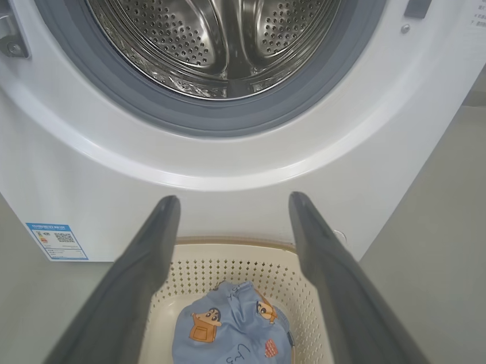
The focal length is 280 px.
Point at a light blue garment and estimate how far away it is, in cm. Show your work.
Location: (226, 320)
Edge pixels: (176, 322), (288, 322)
Span in pixels = 288 - 176 = 112 px
Real span ≈ 15.8 cm
Distance = focal length · real span / span in pixels = 280 · 15.8 / 112 = 39.5 cm
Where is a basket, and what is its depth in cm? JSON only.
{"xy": [208, 264], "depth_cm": 45.8}
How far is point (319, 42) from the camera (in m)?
0.309
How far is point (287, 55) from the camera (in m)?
0.331
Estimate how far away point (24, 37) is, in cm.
27.0
